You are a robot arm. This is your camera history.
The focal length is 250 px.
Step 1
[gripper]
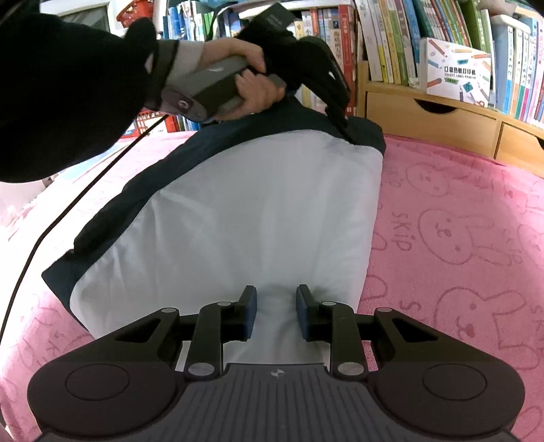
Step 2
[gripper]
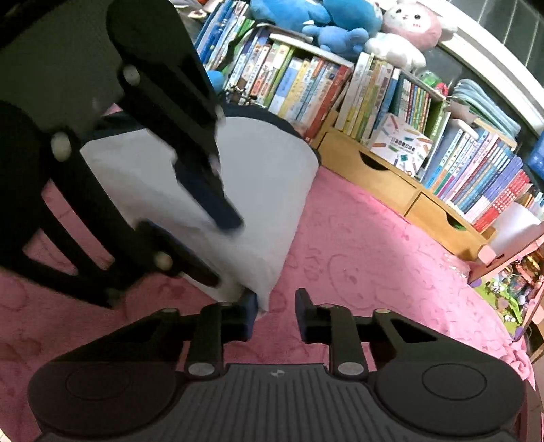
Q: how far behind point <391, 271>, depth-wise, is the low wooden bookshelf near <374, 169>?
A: approximately 19.2 centimetres
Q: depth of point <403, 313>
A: approximately 23.3 centimetres
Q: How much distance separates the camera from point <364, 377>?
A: approximately 5.3 centimetres
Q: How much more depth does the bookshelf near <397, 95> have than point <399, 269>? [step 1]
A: approximately 13.6 centimetres
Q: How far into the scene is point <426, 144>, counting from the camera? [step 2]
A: approximately 43.2 centimetres
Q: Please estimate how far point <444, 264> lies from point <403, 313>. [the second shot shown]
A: approximately 25.1 centimetres
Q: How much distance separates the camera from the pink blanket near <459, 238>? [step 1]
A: approximately 19.2 centimetres
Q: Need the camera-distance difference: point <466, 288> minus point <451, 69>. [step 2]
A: approximately -11.2 centimetres
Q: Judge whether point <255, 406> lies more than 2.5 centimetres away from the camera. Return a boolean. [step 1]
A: true
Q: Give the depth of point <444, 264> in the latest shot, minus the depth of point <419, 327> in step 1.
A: 33.3 centimetres
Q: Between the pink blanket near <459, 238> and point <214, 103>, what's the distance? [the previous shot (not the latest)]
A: approximately 24.3 centimetres
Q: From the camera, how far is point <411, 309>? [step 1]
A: approximately 15.2 centimetres
